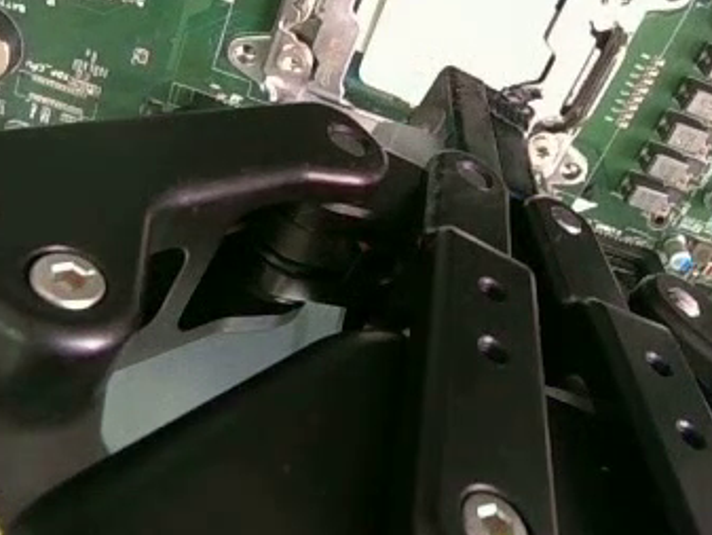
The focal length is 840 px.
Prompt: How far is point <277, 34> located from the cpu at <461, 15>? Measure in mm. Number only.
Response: 46

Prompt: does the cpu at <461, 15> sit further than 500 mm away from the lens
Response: nope

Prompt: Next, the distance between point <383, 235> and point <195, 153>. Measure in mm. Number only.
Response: 29

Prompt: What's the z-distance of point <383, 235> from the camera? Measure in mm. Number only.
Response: 112

